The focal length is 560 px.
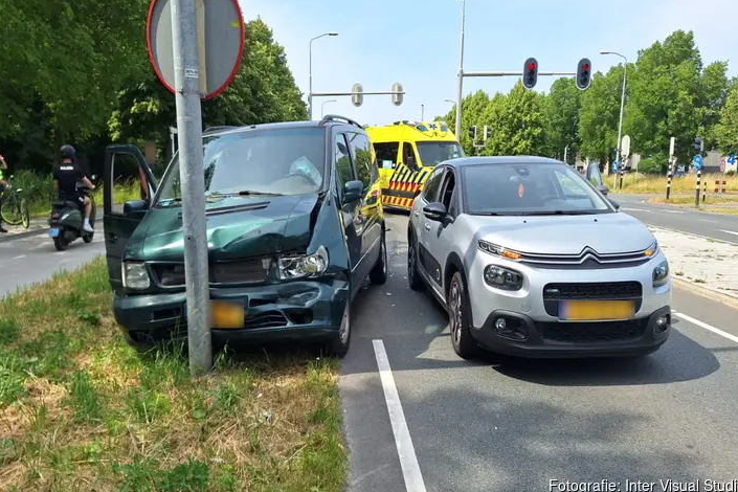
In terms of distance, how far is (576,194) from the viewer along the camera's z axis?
5541 millimetres

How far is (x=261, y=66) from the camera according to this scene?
1625 inches

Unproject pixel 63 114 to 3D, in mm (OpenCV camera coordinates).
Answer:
(-9785, -4205, 17889)

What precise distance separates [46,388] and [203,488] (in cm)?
198

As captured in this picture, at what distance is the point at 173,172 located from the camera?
548 centimetres

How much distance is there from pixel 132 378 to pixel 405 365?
7.18ft

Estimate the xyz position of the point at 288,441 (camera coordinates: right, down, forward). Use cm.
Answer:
(-49, 120, 341)

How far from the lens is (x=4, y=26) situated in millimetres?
11282

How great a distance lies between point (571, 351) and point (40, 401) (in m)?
3.81

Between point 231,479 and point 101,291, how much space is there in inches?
192

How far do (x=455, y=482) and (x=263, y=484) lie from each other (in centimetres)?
105

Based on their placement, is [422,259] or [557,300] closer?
[557,300]

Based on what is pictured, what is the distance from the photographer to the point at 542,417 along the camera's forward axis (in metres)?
3.82

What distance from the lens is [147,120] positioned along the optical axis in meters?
29.9

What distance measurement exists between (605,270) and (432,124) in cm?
1384

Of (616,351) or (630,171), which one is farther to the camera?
(630,171)

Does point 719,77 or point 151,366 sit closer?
point 151,366

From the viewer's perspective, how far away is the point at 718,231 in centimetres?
1461

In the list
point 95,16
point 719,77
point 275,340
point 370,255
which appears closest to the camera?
point 275,340

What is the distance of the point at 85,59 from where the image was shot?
14888mm

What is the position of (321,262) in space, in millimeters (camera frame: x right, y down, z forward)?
(-373, 129, 4414)

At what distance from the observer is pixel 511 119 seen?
68.1 m

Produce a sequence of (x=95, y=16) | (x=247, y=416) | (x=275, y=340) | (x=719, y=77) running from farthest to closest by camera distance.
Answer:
1. (x=719, y=77)
2. (x=95, y=16)
3. (x=275, y=340)
4. (x=247, y=416)
